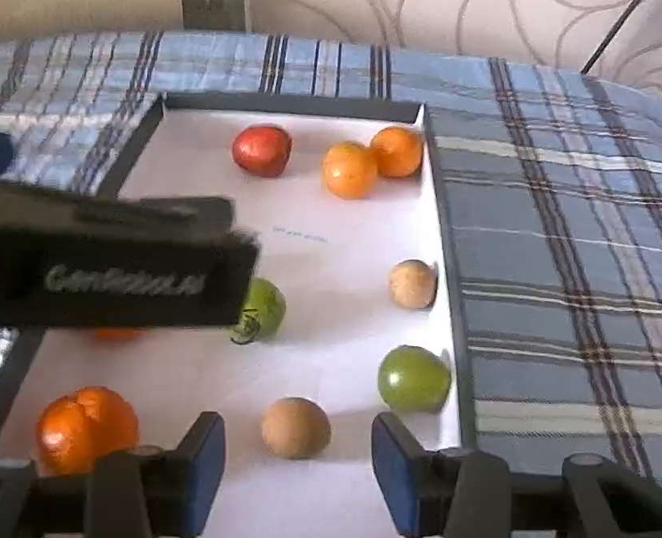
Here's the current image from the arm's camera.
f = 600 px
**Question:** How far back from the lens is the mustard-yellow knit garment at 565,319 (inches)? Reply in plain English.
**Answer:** This photo doesn't show any mustard-yellow knit garment.

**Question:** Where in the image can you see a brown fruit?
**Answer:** 296,427

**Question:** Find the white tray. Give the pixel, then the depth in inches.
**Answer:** 288,525, 8.1 inches

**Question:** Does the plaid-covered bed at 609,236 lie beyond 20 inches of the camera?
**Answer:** nope

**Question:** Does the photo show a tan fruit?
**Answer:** yep

